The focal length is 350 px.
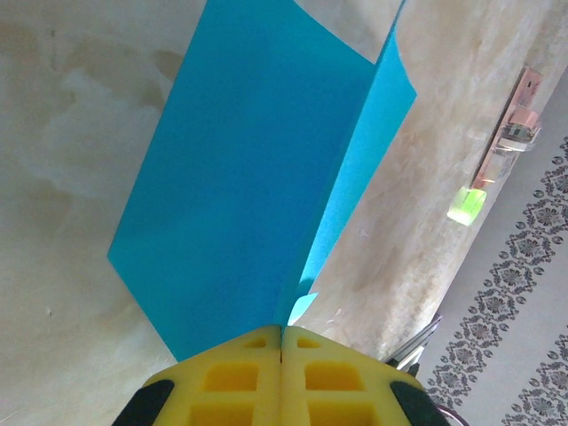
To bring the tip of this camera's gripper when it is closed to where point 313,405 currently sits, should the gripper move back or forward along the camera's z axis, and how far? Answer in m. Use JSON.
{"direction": "back", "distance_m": 0.036}

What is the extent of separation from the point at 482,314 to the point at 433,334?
10.3 cm

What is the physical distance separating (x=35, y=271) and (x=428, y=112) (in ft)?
0.758

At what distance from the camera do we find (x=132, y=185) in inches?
4.11

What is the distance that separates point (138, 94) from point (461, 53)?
0.722 ft

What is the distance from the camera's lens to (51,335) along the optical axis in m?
0.107

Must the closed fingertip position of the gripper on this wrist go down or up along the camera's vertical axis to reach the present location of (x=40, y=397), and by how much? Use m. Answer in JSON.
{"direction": "down", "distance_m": 0.025}

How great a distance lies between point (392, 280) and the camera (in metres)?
0.342

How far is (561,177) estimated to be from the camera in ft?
1.853

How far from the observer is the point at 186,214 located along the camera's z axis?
0.345ft

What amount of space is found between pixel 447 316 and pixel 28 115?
74.8cm

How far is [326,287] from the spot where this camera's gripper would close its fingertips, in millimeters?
146

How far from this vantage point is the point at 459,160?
32.8 cm

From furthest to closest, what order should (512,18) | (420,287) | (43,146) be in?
(420,287) > (512,18) > (43,146)

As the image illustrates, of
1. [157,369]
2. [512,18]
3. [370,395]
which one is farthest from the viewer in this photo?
[512,18]

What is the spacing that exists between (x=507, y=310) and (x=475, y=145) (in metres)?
0.417

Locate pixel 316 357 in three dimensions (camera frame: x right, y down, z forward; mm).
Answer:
(8, 30, 73)

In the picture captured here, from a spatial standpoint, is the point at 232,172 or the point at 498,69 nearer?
the point at 232,172

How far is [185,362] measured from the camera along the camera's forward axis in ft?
0.234

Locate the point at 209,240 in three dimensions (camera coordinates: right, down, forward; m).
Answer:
(-0.021, 0.008, 0.108)

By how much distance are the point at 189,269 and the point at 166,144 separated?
0.039m

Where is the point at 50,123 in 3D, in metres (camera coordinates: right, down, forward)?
(-0.054, -0.022, 0.082)

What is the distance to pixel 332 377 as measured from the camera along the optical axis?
72mm

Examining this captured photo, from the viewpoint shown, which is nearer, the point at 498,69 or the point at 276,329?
the point at 276,329

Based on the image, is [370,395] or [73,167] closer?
[370,395]

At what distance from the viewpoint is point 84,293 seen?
0.357ft

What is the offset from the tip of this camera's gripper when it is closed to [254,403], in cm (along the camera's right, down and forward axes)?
(-0.5, -0.3, -3.6)
